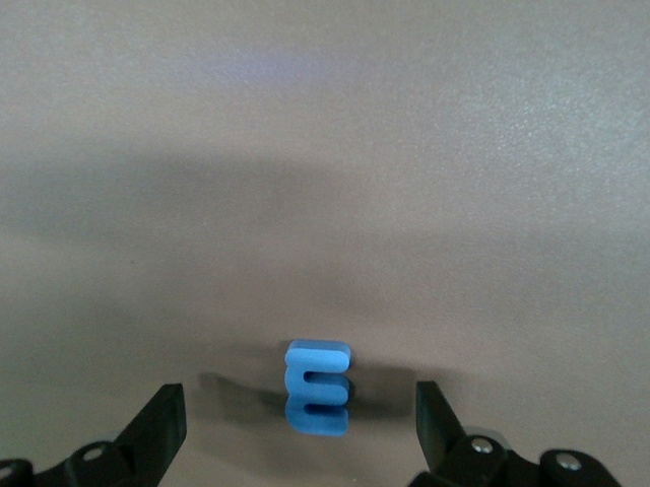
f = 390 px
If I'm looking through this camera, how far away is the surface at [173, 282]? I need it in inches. Approximately 6.1 in.
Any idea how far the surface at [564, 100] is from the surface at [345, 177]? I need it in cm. I get 7.6 cm.
